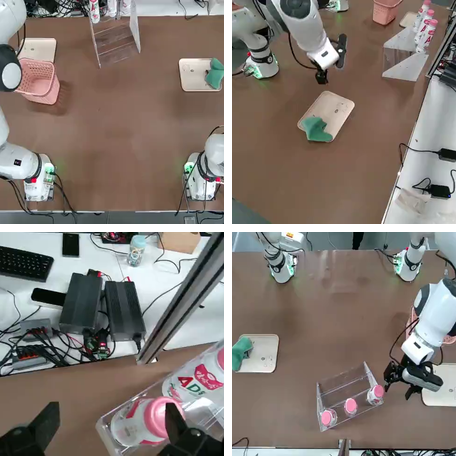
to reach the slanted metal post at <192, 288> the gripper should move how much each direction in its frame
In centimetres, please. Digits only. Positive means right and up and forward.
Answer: (+12.8, +13.2, +18.1)
